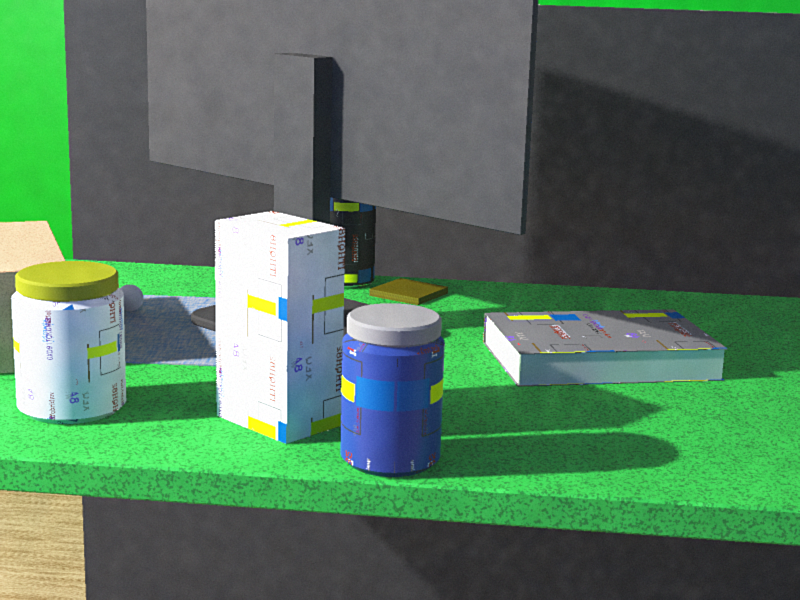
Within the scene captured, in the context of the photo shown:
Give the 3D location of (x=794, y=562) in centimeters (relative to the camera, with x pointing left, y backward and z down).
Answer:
(-56.0, -184.8, 37.2)

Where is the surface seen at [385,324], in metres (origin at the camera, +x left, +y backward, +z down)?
(0.011, -0.958, 0.018)

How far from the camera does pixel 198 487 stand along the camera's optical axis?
98.8 centimetres

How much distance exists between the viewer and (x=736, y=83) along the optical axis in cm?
168.6

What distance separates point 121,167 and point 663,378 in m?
0.894

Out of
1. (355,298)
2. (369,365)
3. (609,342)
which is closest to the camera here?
(369,365)

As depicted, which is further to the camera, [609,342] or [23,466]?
[609,342]

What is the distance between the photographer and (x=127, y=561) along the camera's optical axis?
195.4cm

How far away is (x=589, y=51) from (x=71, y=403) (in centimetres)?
91.3

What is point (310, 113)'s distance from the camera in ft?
4.129

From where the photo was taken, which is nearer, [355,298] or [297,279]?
[297,279]

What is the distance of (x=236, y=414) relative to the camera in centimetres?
107.7

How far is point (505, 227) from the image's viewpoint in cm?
116.0

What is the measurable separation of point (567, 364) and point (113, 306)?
1.359ft

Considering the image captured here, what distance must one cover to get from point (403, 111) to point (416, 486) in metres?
0.399

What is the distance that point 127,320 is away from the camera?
1360mm

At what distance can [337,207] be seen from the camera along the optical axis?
1488 millimetres

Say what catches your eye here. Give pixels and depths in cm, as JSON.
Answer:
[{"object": "jar", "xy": [392, 389], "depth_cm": 95.7}, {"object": "tile", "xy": [409, 291], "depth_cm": 148.2}]
